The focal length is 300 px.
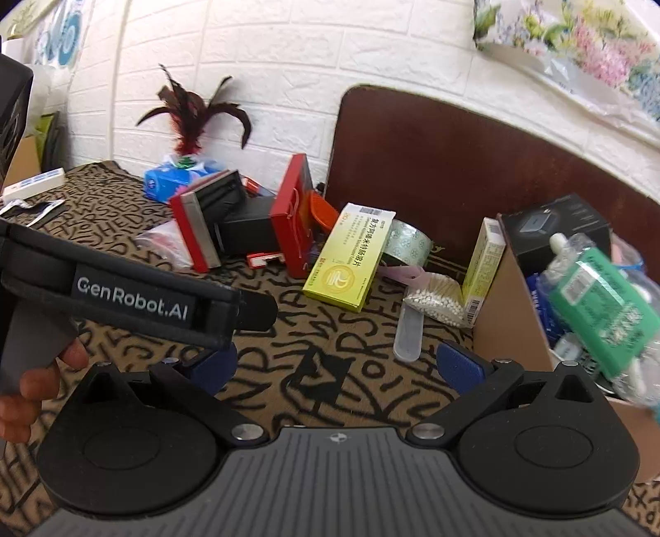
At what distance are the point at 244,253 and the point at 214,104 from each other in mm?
291

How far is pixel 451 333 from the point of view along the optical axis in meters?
0.34

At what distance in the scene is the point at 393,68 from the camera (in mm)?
379

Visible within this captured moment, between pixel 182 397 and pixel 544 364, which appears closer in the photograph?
pixel 182 397

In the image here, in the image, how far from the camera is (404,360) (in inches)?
11.11

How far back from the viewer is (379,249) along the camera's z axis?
350mm

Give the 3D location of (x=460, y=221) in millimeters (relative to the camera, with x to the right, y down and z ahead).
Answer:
(180, -68, 426)

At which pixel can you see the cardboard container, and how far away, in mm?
(507,331), 231 mm

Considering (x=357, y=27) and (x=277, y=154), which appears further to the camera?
(x=277, y=154)

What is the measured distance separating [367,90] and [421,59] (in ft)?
0.31

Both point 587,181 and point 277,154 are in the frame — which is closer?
point 587,181

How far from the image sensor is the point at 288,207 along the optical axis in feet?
1.02

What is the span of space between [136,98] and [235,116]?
0.36 meters

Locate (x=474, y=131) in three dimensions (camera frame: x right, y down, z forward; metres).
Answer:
(0.186, -0.187, 0.364)

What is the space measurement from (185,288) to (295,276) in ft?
0.96

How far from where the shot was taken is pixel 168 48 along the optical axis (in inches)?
18.39

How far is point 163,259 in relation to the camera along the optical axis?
1.183 feet

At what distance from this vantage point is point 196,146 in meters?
0.51
